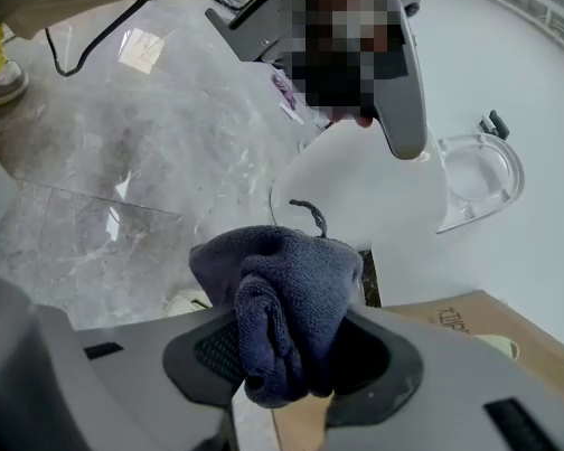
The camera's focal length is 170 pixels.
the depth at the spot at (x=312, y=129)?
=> Around 40.9 inches.
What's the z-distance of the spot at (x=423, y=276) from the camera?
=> Around 28.0 inches.
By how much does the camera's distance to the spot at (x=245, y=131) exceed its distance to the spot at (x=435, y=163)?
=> Around 12.4 inches.
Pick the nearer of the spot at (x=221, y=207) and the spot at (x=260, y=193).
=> The spot at (x=221, y=207).
